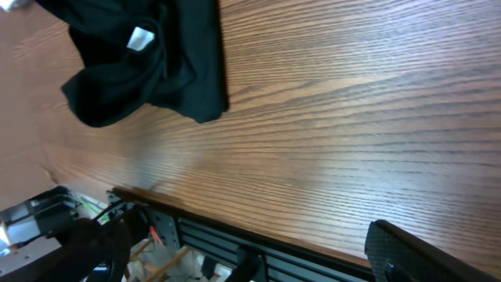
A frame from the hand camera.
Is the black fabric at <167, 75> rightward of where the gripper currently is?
No.
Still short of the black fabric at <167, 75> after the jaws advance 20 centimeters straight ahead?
Yes.
